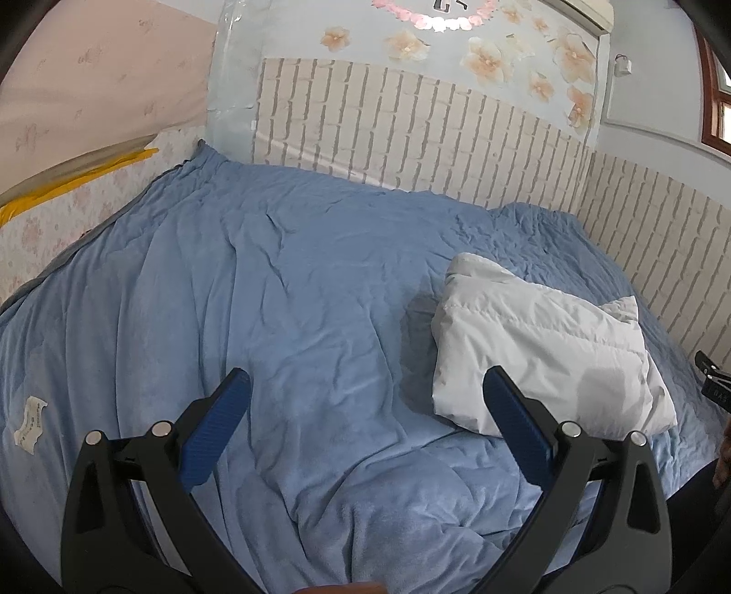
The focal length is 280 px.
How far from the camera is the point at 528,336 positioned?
301 mm

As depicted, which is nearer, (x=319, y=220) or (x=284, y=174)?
(x=319, y=220)

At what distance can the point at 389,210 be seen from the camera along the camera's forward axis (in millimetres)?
928

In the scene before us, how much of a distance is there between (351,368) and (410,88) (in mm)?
1205

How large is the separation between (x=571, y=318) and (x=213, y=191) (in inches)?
40.34

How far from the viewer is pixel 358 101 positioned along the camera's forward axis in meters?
1.039

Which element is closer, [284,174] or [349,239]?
[349,239]

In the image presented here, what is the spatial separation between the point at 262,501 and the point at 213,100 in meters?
1.453

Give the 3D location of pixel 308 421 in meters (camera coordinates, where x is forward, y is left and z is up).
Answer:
(0.270, 0.061, -0.138)

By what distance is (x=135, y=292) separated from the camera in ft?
1.127

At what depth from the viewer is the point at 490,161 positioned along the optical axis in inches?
45.84

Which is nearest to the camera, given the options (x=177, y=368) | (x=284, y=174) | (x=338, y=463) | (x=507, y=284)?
(x=338, y=463)

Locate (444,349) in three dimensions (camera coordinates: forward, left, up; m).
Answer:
(0.301, -0.088, -0.065)

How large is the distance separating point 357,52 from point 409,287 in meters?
1.100

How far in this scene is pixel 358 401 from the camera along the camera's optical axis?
1.017 ft

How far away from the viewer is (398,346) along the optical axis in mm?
408

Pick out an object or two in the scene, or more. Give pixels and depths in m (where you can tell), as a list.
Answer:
- small white paper tag (29, 422)
- white padded garment (543, 347): 0.287 m
- blue bed cover (274, 297): 0.433 m

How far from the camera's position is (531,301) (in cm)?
33.2
